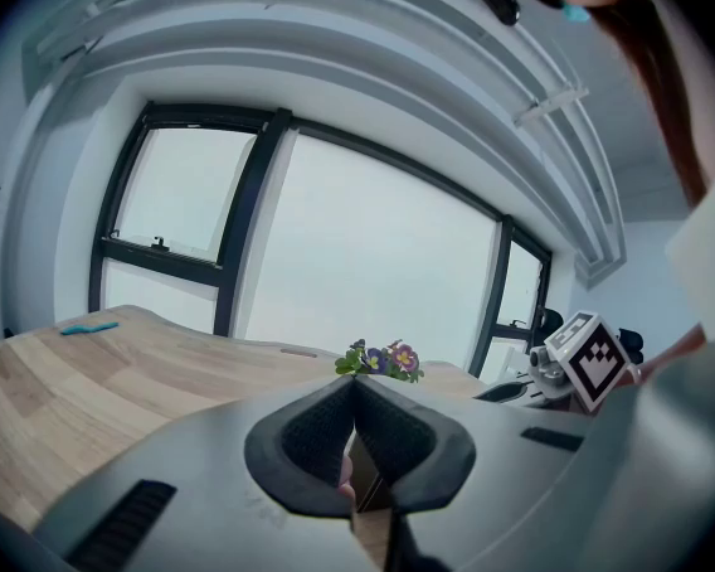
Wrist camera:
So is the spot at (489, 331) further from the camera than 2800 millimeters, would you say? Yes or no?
no

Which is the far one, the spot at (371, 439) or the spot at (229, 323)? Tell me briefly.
The spot at (229, 323), by depth.

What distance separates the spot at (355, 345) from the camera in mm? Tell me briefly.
Around 394 millimeters.

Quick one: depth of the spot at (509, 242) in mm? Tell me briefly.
About 1232 millimeters from the camera.

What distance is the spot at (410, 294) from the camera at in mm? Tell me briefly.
The spot at (410, 294) sits about 1107 millimeters away.

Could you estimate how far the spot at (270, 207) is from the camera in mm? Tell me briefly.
I'd estimate 846 millimeters.

